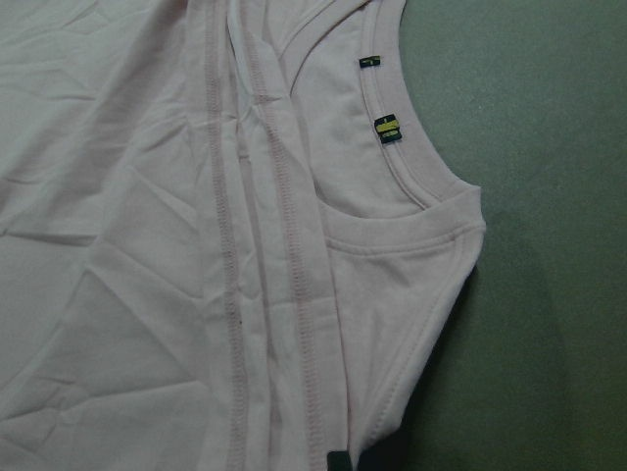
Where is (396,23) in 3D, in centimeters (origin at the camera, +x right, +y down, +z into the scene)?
(5.0, -13.0, 28.0)

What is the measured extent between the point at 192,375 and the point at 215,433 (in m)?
0.03

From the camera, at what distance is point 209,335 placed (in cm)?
23.0

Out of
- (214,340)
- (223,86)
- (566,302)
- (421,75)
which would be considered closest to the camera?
(566,302)

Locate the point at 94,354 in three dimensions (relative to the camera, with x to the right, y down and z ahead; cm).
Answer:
(-11.7, 6.4, 24.0)

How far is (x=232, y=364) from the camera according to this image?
219 mm

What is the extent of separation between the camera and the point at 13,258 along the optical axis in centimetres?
27.4

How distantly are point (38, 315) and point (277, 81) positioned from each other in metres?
0.20

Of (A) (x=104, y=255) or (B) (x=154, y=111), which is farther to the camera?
(B) (x=154, y=111)

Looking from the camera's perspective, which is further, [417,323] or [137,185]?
[137,185]

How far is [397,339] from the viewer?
20.5 centimetres

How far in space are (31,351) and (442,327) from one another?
0.715ft

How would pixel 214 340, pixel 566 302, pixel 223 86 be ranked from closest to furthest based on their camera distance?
pixel 566 302 → pixel 214 340 → pixel 223 86

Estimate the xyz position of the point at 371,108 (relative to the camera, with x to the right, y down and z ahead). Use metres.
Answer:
(0.033, -0.072, 0.260)

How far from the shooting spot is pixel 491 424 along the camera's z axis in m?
0.19

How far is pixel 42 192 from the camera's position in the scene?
289mm

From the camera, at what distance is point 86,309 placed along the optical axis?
251mm

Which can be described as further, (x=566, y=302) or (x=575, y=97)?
(x=575, y=97)

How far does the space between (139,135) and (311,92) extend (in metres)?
0.11

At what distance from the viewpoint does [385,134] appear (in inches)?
9.88

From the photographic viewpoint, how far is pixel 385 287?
0.22 meters

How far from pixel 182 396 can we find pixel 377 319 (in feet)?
0.34

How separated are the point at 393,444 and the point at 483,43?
22.0cm
